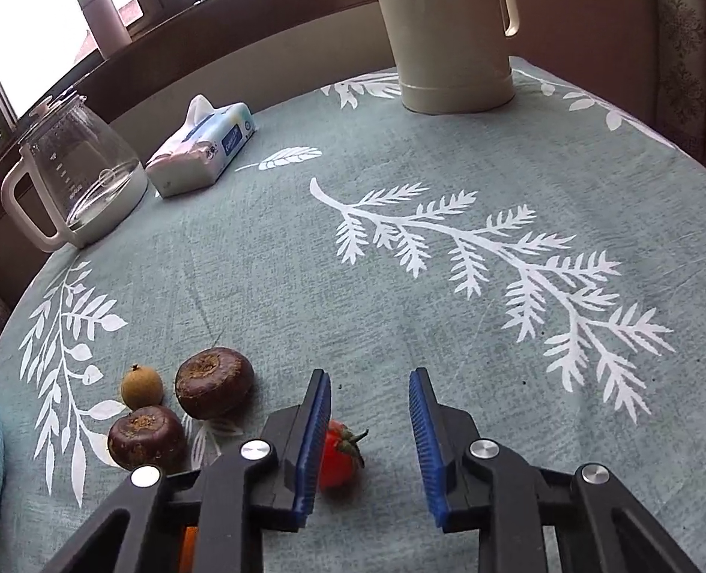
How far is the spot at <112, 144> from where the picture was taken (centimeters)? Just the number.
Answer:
39.9
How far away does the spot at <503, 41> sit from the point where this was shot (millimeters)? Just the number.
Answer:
287
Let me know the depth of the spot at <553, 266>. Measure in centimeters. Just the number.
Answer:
17.3
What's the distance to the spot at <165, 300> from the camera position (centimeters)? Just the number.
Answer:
25.7
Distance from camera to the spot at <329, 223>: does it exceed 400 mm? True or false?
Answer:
false
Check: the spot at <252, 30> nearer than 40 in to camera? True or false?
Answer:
true
